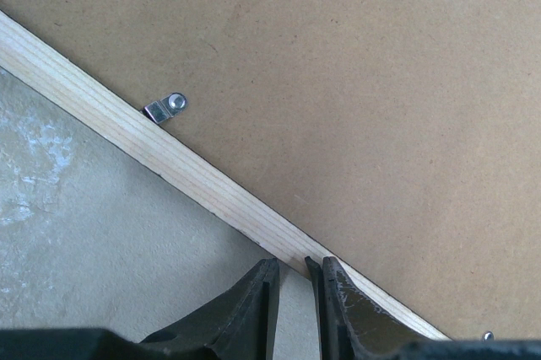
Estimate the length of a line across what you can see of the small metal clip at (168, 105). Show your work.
Actual span ≈ 1.6 cm
Edge pixels: (148, 116), (185, 97)
Span in pixels = √((185 - 148)² + (116 - 97)²) = 42 px
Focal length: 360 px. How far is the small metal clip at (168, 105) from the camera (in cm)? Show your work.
Depth = focal length · actual span / span in pixels = 360 · 1.6 / 42 = 13.7 cm
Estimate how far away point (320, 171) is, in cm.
16.1
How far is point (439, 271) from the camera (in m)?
0.186
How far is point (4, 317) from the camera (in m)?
0.130
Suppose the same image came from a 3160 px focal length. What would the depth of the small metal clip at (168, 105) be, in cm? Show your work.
Depth = focal length · actual span / span in pixels = 3160 · 1.6 / 42 = 120.4 cm
